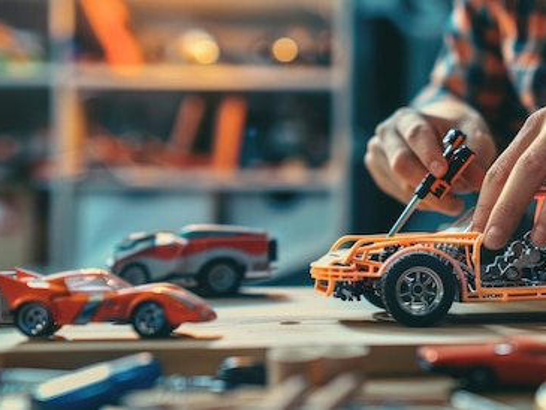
[request] Find the distance between the small red toy car at column 97, row 303 and the camera. [cm] Answer in a sentence.
[reply] The range from the camera to the small red toy car at column 97, row 303 is 103.6cm.
[request] Find the distance between the toy car chassis and the camera. [cm] Answer in a sentence.
[reply] The range from the camera to the toy car chassis is 108.9cm.
[request] Find the distance between the screwdriver and the camera. [cm] Tell me briefly.
[reply] The range from the camera to the screwdriver is 113.6cm.
[request] Find the distance between pixel column 54, row 303 and the camera. [cm] Answer in a sentence.
[reply] The range from the camera to pixel column 54, row 303 is 103.9cm.
[request] Find the distance between pixel column 465, row 259 and the camera. [cm] Answer in a sentence.
[reply] The range from the camera to pixel column 465, row 259 is 108.0cm.
[request] Find the distance between pixel column 527, row 213 and the camera. [cm] Answer in a sentence.
[reply] The range from the camera to pixel column 527, row 213 is 109.6cm.
[request] Along the viewing direction, how far away is pixel column 540, row 249 in cm? Answer in a sentence.
[reply] From where the picture was taken, pixel column 540, row 249 is about 108.9cm away.
[request] Distance from pixel column 540, row 249 to the toy car chassis at column 530, row 271 in cm? Answer in a sentence.
[reply] The actual distance between the toy car chassis at column 530, row 271 and pixel column 540, row 249 is close to 1.7cm.
